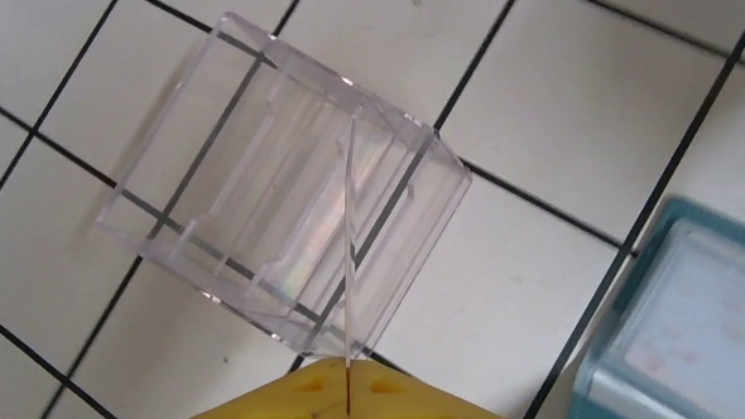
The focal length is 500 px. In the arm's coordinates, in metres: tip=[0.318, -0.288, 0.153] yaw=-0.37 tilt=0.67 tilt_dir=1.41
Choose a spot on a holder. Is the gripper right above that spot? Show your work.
Holder: at (278, 196)
Where the gripper would land: (393, 337)
Offset right in the image ≈ -0.057 m
Offset up in the image ≈ 0.069 m
Image right, in the arm's axes = (cos(yaw), sin(yaw)) = (cos(-0.37), sin(-0.37)) = (0.932, -0.362)
Image up, in the arm's axes = (-sin(yaw), cos(yaw)) = (0.362, 0.932)
Move = offset right × image right + offset up × image up = -0.057 × (0.932, -0.362) + 0.069 × (0.362, 0.932) = (-0.028, 0.085) m
New position = tip + move = (0.318, -0.288) + (-0.028, 0.085) = (0.290, -0.203) m
Distance to move = √((-0.028)² + 0.085²) = 0.089 m
Lined up (within 0.02 m)? 0.089 ≥ 0.02, so no
